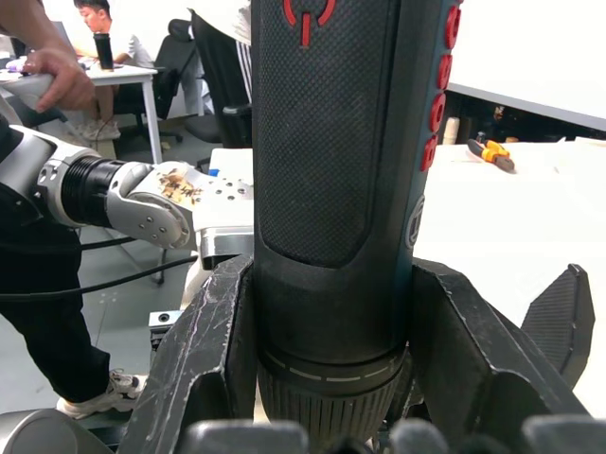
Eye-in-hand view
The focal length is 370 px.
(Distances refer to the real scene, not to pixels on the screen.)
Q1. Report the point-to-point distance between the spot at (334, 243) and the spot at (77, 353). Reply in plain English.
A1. roughly 0.985 metres

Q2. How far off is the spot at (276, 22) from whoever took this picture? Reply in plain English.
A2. 0.061 metres, roughly.

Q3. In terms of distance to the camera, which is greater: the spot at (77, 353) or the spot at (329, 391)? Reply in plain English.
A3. The spot at (77, 353), by depth.

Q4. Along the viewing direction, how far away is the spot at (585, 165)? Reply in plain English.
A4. The camera is 0.580 metres from the spot at (585, 165).

